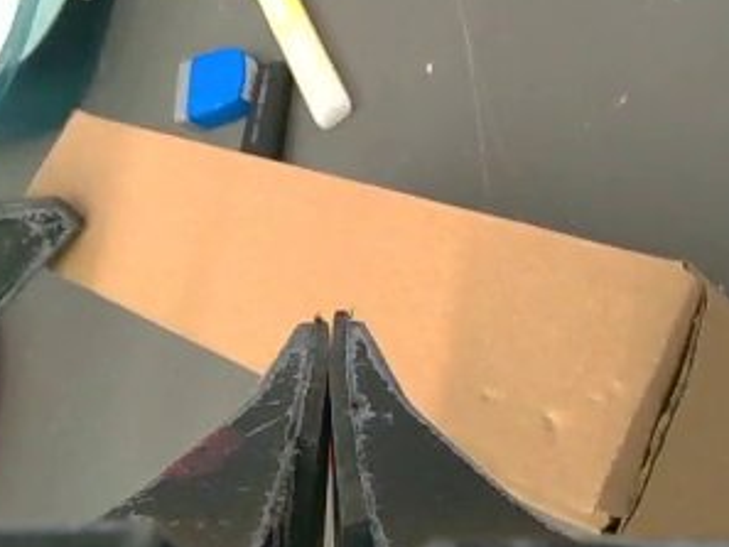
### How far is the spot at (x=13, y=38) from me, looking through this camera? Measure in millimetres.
604 millimetres or so.

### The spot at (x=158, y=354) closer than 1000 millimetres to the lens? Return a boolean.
True

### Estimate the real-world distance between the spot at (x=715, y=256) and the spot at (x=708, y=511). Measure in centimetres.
They're about 16.2 centimetres apart.

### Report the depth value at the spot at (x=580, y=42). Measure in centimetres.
46.2 centimetres.

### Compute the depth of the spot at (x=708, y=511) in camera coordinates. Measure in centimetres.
Somewhere near 26.4 centimetres.

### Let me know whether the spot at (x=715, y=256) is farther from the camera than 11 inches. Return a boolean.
True

